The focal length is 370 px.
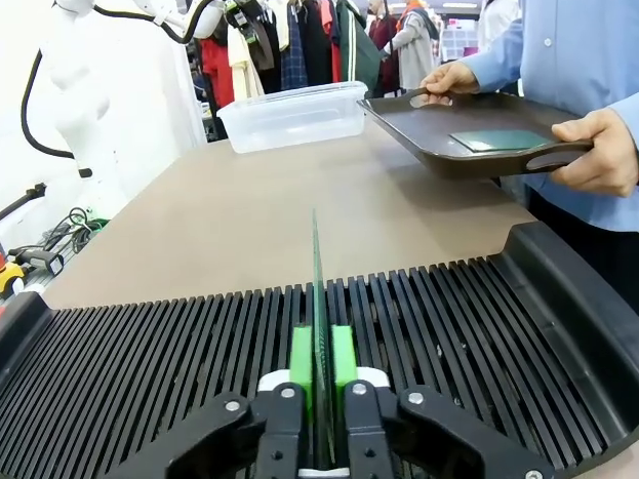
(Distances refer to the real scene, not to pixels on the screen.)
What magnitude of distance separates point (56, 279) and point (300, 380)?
17.18 inches

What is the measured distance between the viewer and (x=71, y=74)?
72.7 centimetres

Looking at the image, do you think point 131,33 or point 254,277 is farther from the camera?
point 131,33

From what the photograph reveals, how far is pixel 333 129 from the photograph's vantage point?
2.508ft

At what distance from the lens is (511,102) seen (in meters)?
0.571

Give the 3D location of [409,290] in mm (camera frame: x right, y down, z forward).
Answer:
(64, 36, 257)

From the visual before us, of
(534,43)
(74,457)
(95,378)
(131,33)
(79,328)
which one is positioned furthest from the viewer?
(131,33)

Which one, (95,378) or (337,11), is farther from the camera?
(337,11)

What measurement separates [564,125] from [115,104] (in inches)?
83.03

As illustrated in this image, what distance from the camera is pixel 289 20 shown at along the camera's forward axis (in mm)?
1660

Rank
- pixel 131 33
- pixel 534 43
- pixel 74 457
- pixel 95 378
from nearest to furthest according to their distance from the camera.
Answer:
pixel 74 457
pixel 95 378
pixel 534 43
pixel 131 33

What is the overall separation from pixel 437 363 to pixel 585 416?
9.1 centimetres

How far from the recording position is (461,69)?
1.924 feet

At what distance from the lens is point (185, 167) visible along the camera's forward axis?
78.6 centimetres

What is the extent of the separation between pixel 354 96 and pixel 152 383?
0.665 meters

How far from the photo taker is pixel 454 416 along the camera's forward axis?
86 millimetres

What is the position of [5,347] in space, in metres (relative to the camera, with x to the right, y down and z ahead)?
(-0.267, 0.090, 0.223)

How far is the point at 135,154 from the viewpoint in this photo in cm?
187.2

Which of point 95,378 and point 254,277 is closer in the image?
point 95,378

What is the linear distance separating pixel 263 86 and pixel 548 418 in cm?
202.3

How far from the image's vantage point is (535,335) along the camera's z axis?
0.195m

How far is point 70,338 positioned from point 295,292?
0.195 m

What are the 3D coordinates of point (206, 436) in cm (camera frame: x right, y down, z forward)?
(-2.8, 5.0, 8.1)
